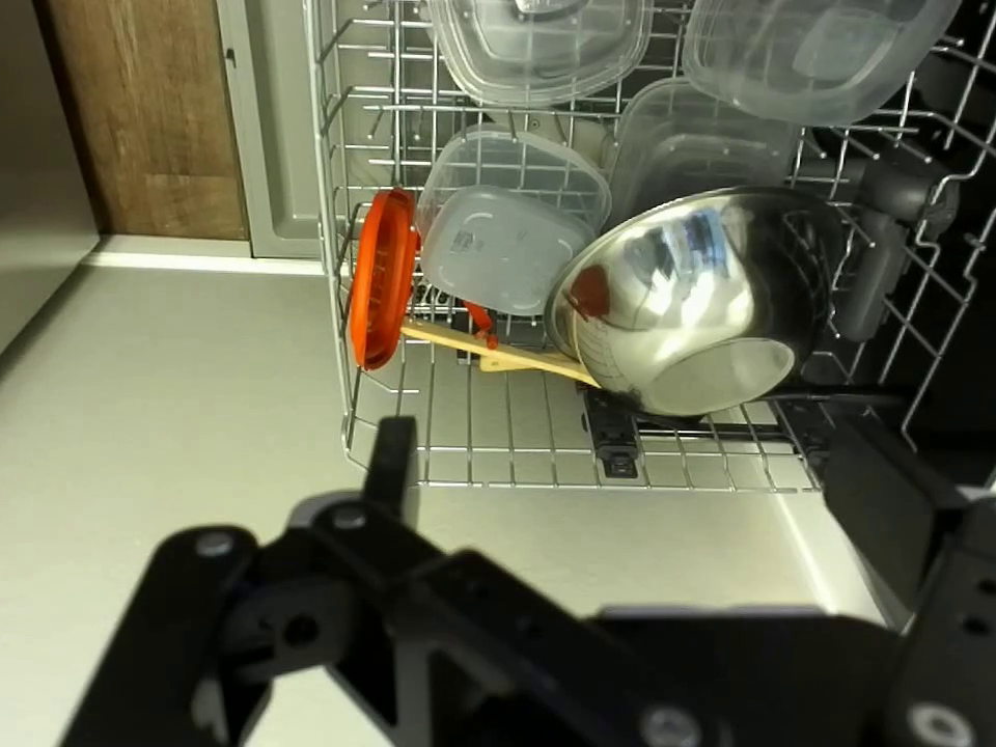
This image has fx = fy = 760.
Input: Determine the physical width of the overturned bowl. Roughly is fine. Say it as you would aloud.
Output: twenty-six centimetres
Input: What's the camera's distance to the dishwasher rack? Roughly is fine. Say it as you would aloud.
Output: fifty-six centimetres
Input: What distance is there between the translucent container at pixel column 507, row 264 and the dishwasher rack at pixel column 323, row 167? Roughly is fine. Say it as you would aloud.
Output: nineteen centimetres
